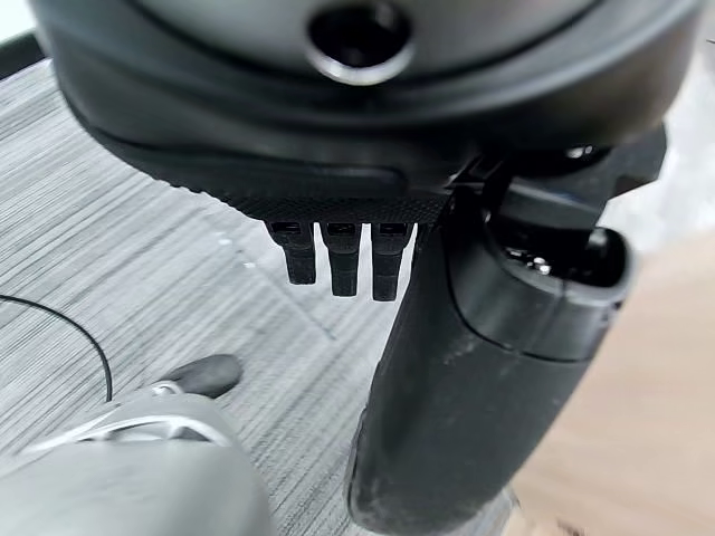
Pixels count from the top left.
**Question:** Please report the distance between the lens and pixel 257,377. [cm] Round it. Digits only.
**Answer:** 57

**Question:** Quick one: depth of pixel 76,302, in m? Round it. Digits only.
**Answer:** 0.51

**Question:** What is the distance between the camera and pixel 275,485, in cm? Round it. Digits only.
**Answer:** 55

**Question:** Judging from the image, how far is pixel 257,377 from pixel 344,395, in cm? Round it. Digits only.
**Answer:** 16

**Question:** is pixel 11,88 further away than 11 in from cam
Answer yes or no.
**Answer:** yes

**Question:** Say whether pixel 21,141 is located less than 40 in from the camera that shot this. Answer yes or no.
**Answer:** yes

